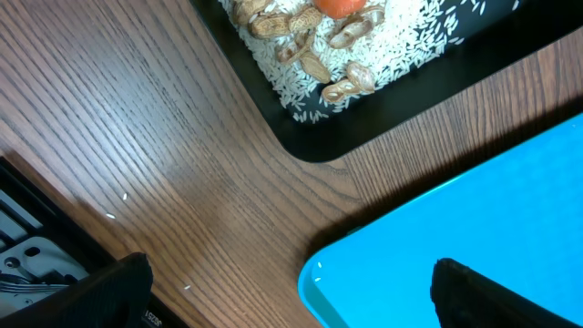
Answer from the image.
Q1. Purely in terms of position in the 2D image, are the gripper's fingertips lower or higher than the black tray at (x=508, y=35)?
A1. lower

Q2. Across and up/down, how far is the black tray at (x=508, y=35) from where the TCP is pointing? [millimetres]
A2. right: 126 millimeters, up: 65 millimeters

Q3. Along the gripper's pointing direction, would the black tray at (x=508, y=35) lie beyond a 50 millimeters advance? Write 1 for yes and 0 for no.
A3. 1

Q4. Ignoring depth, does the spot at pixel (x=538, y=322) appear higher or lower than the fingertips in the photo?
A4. lower

